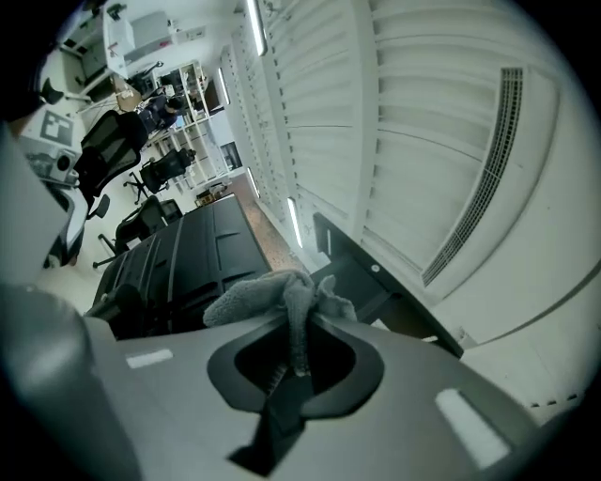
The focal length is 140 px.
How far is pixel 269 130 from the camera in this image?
2655mm

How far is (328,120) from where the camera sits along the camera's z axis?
1313 millimetres

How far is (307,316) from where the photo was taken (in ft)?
0.32

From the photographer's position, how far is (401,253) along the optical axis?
1.33 meters

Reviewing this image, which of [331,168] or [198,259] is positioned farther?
[331,168]

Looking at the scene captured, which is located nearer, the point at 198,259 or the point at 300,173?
the point at 198,259

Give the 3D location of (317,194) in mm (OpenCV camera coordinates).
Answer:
(277, -753, 2309)

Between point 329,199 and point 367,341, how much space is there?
2167 mm

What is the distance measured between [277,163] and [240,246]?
11.157 ft

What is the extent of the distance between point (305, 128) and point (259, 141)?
7.408ft

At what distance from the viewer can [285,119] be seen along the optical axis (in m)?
2.00

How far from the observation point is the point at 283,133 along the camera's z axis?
2.16 meters

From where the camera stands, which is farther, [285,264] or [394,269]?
[285,264]

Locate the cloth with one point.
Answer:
[283, 292]

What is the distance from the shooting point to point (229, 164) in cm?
446.3

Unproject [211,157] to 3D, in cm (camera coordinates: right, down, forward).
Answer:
(-307.3, -283.2, 399.8)

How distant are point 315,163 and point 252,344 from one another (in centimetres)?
225.0

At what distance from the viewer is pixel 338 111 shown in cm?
113.1
